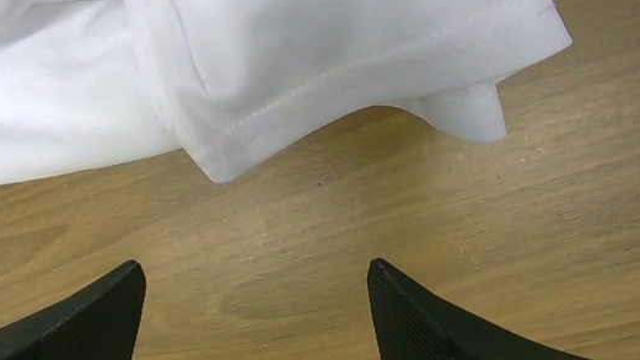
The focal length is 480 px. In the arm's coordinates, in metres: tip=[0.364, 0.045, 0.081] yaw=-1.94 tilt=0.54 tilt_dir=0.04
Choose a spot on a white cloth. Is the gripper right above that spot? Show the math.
White cloth: pixel (54, 41)
Going straight down, the gripper lands at: (294, 196)
Error right in the image ≈ -0.087 m
Error up in the image ≈ 0.066 m
Image right, in the arm's axes = (cos(yaw), sin(yaw)) = (cos(-1.94), sin(-1.94)) = (-0.361, -0.933)
Image up, in the arm's axes = (-sin(yaw), cos(yaw)) = (0.933, -0.361)
Move = error right * image right + error up * image up = -0.087 * (-0.361, -0.933) + 0.066 * (0.933, -0.361) = (0.093, 0.057) m
Goal = tip + move = (0.364, 0.045) + (0.093, 0.057) = (0.457, 0.102) m
Distance to move = sqrt(0.093^2 + 0.057^2) = 0.109 m
Lined up (within 0.02 m)? 0.109 >= 0.02, so no
